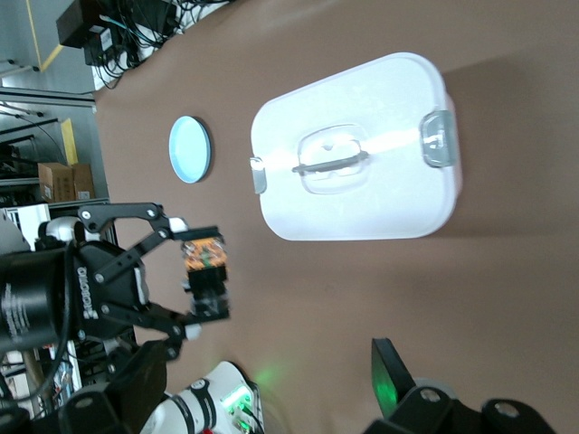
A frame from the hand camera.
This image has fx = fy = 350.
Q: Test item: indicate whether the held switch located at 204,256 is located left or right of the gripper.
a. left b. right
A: a. left
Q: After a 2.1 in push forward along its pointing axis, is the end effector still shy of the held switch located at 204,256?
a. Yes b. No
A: a. Yes
